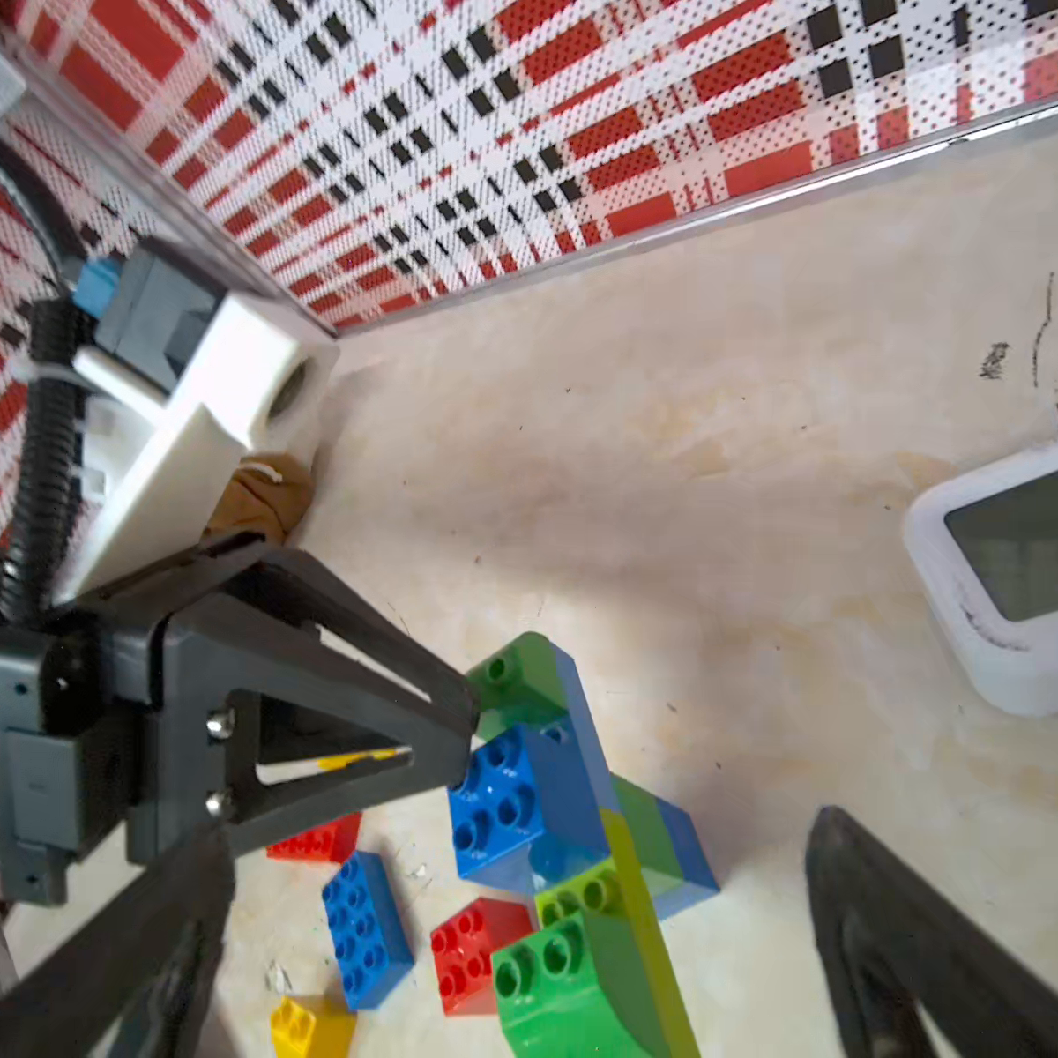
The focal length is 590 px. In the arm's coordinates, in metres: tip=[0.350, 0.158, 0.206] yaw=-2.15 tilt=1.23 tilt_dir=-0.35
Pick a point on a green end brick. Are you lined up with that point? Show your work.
Green end brick: pixel (573, 994)
Spot straight below the gripper: (793, 970)
Error right in the picture ≈ -0.026 m
Error up in the picture ≈ -0.013 m
Picture right, in the arm's axes = (cos(yaw), sin(yaw)) = (cos(-2.15), sin(-2.15)) = (-0.547, -0.837)
Picture up, in the arm's axes = (-sin(yaw), cos(yaw)) = (0.837, -0.547)
Move = error right × picture right + error up × picture up = -0.026 × (-0.547, -0.837) + (-0.013) × (0.837, -0.547) = (0.003, 0.029) m
Target = tip + move = (0.350, 0.158) + (0.003, 0.029) = (0.353, 0.187) m
Length of the move = √(0.003² + 0.029²) = 0.029 m
Lined up (within 0.02 m)? 0.029 ≥ 0.02, so no
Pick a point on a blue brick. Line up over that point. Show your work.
Blue brick: pixel (361, 912)
Spot straight below the gripper: (793, 970)
Error right in the picture ≈ -0.215 m
Error up in the picture ≈ 0.031 m
Picture right, in the arm's axes = (cos(yaw), sin(yaw)) = (cos(-2.15), sin(-2.15)) = (-0.547, -0.837)
Picture up, in the arm's axes = (-sin(yaw), cos(yaw)) = (0.837, -0.547)
Move = error right × picture right + error up × picture up = -0.215 × (-0.547, -0.837) + 0.031 × (0.837, -0.547) = (0.144, 0.163) m
Target = tip + move = (0.350, 0.158) + (0.144, 0.163) = (0.494, 0.321) m
Length of the move = √(0.144² + 0.163²) = 0.217 m
Lined up to begin with (within 0.02 m)? 0.217 ≥ 0.02, so no
